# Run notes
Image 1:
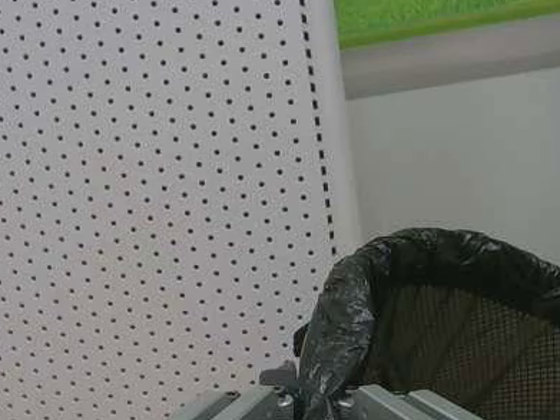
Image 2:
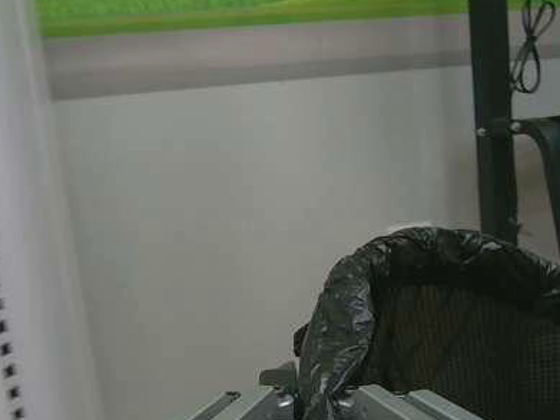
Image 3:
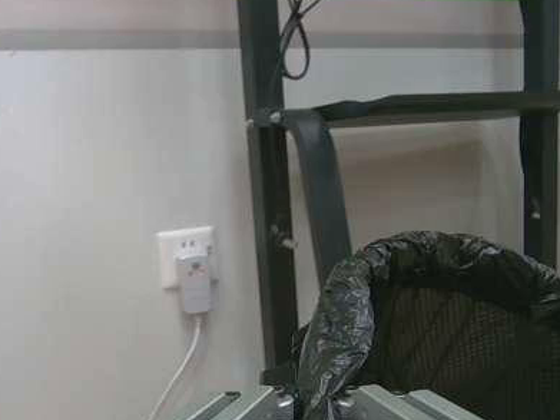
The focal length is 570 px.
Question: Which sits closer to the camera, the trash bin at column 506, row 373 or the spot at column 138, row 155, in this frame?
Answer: trash bin at column 506, row 373

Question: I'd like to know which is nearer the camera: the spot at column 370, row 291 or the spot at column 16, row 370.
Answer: spot at column 370, row 291

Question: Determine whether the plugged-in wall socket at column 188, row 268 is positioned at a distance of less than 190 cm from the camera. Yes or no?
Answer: yes

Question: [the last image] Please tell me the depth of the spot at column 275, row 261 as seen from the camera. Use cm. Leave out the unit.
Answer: 73.9

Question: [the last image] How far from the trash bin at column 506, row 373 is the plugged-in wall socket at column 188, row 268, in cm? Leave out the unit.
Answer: 58.1

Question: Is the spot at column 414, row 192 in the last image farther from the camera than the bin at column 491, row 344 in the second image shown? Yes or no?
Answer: yes

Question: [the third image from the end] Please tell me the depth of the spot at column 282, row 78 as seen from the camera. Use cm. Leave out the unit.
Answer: 47.7

